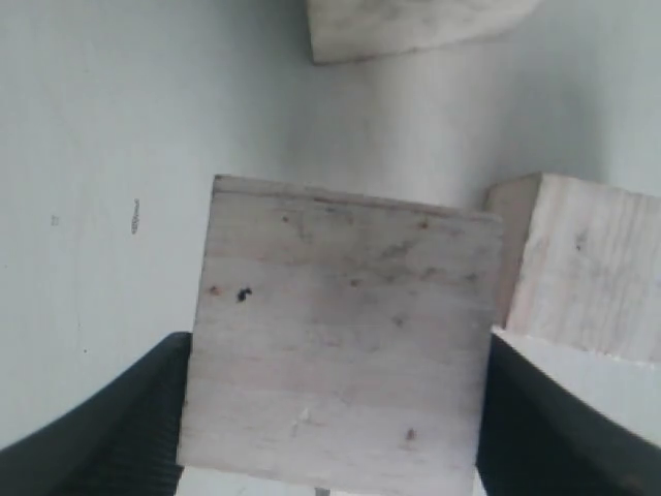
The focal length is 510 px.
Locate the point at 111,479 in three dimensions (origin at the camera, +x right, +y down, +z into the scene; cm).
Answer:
(-3.1, 3.6, 7.4)

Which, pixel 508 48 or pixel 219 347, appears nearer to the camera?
pixel 219 347

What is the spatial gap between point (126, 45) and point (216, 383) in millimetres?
162

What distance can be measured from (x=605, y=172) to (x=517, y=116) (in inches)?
1.65

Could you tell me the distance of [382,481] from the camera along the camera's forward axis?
99mm

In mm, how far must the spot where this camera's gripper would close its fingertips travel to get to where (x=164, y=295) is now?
109

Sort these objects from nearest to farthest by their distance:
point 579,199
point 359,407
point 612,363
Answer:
point 359,407 → point 579,199 → point 612,363

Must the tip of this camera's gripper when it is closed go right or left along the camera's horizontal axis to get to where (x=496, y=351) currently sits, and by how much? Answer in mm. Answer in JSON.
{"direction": "right", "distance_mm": 35}

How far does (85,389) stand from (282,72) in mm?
150

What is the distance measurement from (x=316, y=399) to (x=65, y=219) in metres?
0.154

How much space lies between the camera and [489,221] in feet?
0.337

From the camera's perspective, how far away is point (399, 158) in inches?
8.17

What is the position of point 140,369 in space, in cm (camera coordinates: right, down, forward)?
(-3.5, 2.6, 9.6)

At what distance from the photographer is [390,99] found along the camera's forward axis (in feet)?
0.681

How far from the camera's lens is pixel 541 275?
15.6cm

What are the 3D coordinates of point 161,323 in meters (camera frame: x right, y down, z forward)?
(-0.068, 0.039, 0.207)

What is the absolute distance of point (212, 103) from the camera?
0.682 ft

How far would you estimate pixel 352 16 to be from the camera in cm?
16.4

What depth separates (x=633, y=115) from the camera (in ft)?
0.680

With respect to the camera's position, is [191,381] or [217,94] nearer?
[191,381]

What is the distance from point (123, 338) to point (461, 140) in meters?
0.159

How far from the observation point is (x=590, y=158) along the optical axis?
0.680 feet

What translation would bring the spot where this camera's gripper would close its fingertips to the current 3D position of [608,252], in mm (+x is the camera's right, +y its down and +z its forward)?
(86, -25, 36)

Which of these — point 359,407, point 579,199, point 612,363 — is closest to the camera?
point 359,407

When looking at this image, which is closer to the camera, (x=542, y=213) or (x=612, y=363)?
(x=542, y=213)

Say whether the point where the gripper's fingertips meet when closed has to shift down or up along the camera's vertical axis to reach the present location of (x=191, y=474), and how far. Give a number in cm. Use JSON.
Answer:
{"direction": "down", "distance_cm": 6.7}

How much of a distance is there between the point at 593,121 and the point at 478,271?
5.52 inches
